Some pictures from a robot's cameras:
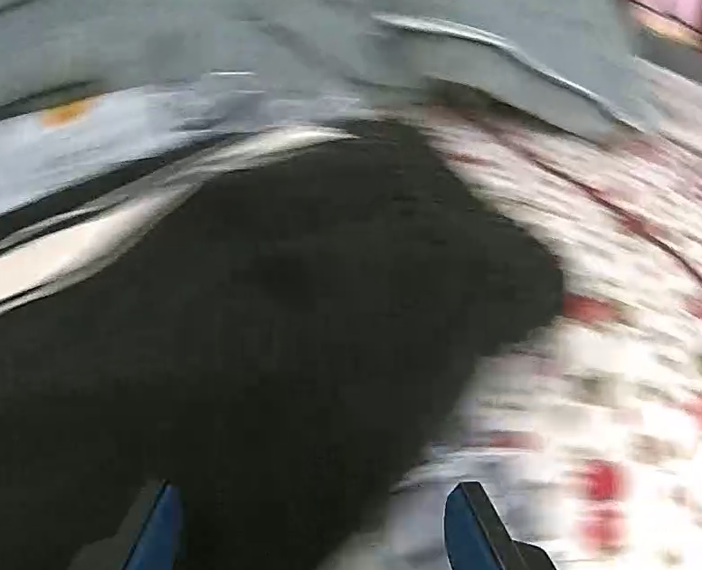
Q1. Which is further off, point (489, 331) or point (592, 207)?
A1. point (592, 207)

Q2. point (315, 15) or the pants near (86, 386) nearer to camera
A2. pants near (86, 386)

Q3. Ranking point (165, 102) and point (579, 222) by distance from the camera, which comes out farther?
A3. point (165, 102)

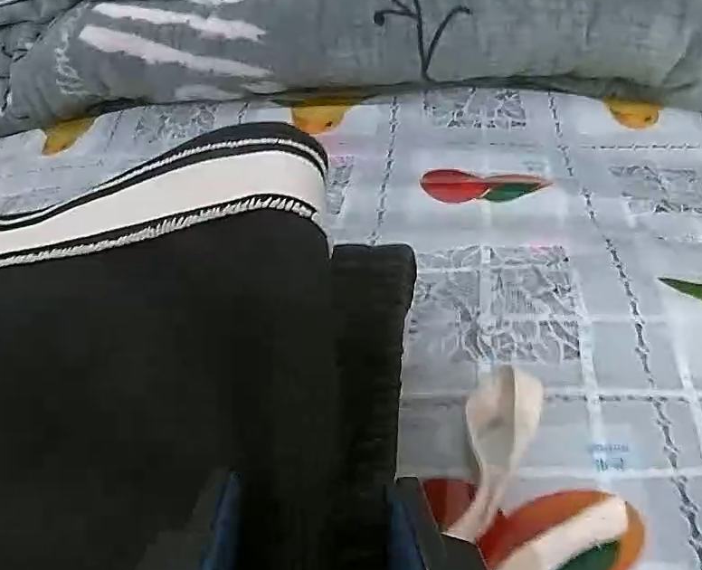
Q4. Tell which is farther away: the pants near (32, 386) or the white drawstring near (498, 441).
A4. white drawstring

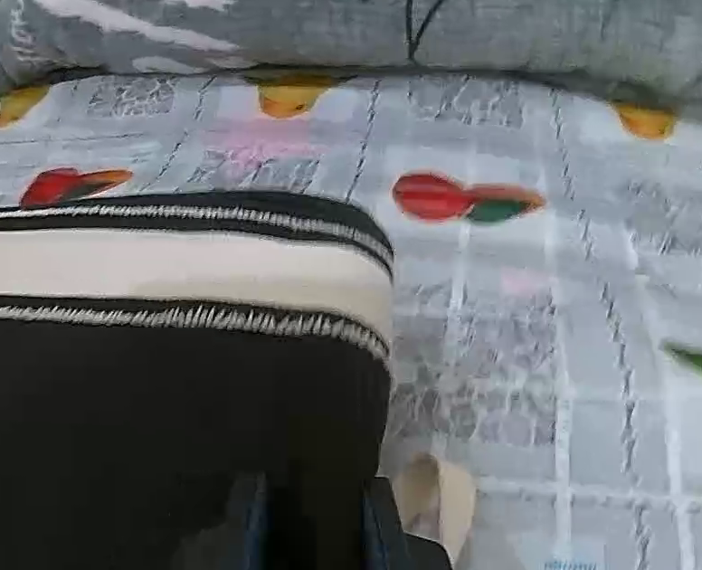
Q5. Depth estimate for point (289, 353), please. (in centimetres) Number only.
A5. 13.7

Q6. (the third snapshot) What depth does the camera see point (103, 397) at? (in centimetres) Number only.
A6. 13.1

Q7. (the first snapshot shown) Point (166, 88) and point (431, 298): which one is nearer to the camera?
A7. point (431, 298)

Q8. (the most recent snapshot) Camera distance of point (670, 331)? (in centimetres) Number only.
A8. 20.9

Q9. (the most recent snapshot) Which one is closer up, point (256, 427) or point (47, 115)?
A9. point (256, 427)

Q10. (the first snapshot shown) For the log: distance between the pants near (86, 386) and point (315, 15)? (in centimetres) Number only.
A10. 37.6

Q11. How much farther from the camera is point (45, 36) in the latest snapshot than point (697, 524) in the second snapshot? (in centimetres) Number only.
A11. 23.1

